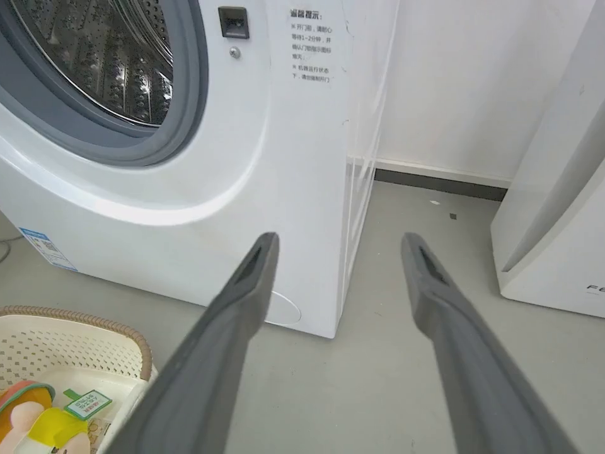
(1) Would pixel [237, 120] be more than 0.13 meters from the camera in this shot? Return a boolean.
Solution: true
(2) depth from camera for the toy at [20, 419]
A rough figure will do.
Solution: around 0.41 meters
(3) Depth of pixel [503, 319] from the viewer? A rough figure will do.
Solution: around 0.56 meters
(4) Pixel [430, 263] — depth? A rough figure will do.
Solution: around 0.09 meters
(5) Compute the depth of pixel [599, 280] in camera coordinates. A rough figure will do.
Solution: around 0.46 meters
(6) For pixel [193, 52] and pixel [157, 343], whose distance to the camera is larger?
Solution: pixel [157, 343]
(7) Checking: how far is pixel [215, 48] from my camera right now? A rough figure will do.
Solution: around 0.27 meters
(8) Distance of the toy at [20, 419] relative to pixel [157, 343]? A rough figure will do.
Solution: around 0.20 meters
